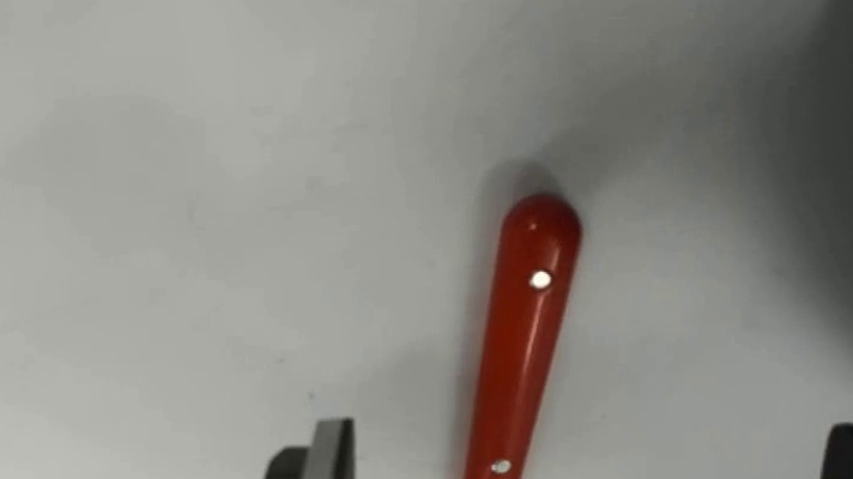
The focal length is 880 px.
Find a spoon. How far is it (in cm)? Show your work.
Pixel: (519, 371)
Endpoints: (473, 390), (540, 403)
Apparent span = √((540 − 473)² + (403 − 390)²) = 68 px
Physical span ≈ 1.6 cm
Distance from the camera = focal length × physical span / apparent span = 880 × 1.6 / 68 = 20.7 cm
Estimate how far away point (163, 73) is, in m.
0.17
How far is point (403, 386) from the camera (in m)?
0.21
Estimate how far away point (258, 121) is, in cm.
18.2
